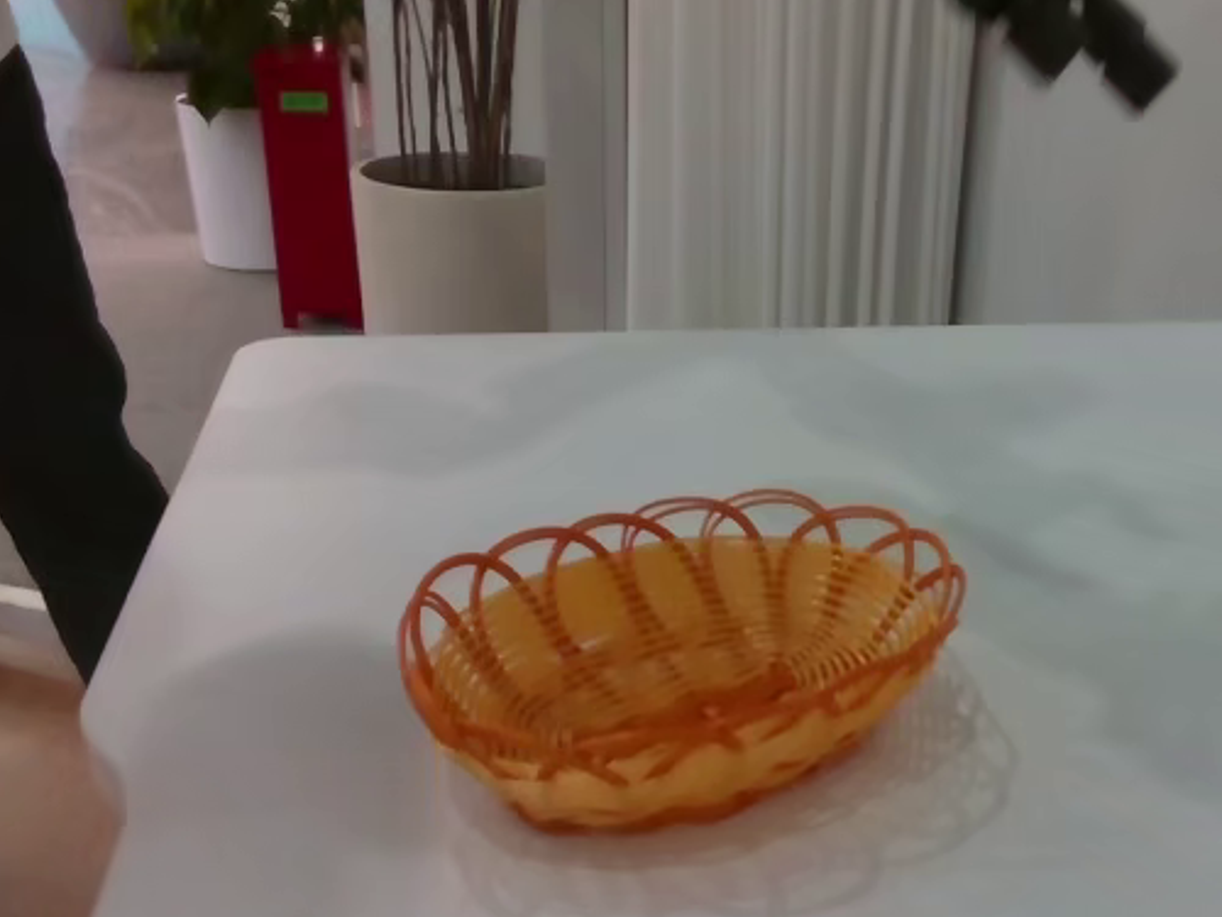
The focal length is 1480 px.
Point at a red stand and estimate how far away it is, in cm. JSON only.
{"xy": [304, 81], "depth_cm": 296.2}
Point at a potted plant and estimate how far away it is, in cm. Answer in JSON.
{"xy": [450, 209], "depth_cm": 231.4}
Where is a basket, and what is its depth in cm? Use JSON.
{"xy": [690, 651], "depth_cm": 48.2}
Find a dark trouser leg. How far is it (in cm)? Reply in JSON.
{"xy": [76, 497], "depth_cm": 135.4}
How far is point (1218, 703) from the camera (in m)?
0.479
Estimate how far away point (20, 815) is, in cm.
162.9
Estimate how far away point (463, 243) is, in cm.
234.2
